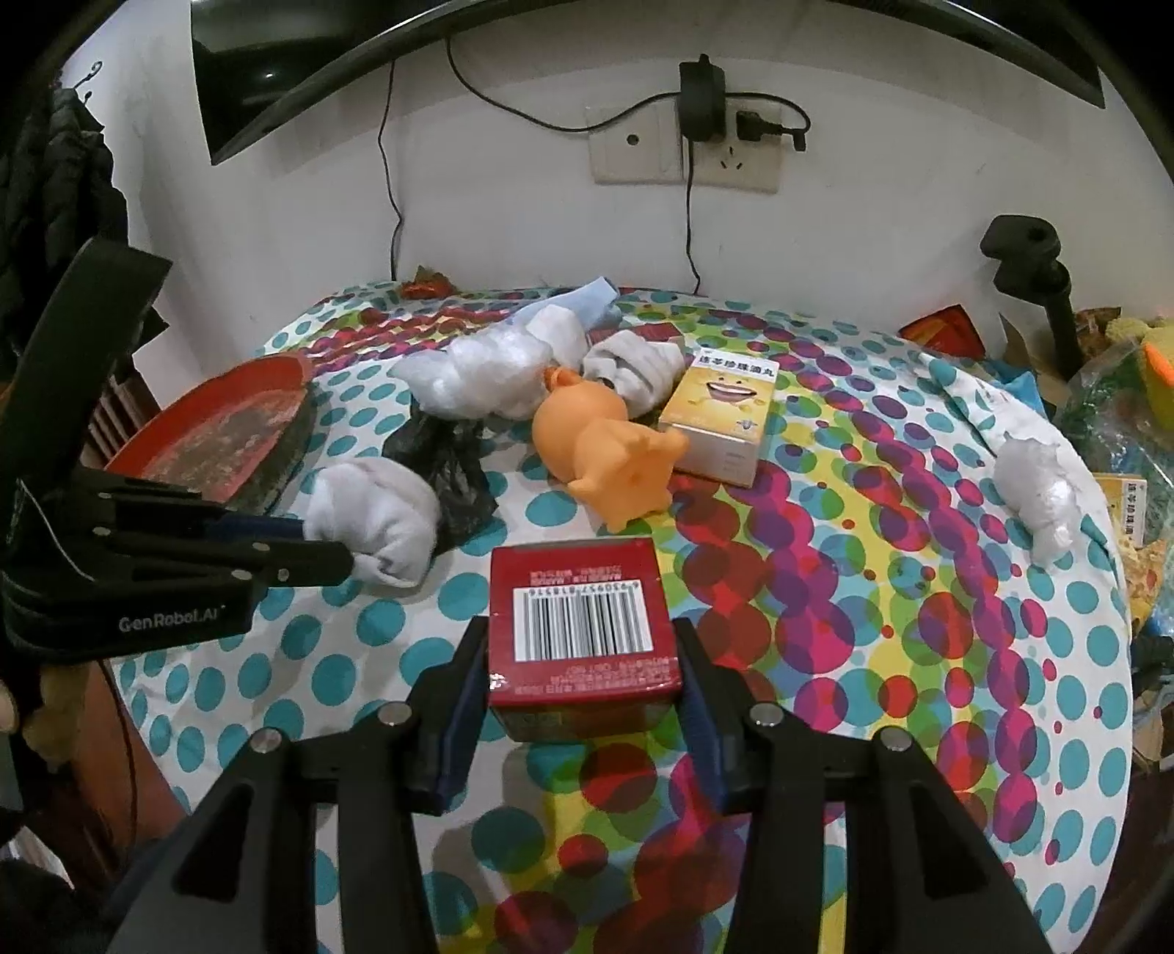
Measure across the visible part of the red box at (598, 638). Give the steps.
Physical size ≈ 4.3 cm
Opposite edges: (489, 647), (674, 632)
Size in pixels = √((674 − 489)² + (647 − 632)²) = 186 px
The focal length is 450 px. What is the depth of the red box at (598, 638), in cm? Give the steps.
Distance = focal length × physical size / size in pixels = 450 × 4.3 / 186 = 10.4 cm
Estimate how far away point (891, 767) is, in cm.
5.5
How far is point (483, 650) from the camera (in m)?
0.100
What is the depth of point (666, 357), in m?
0.259
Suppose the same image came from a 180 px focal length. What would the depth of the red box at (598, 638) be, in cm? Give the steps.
Distance = focal length × physical size / size in pixels = 180 × 4.3 / 186 = 4.2 cm
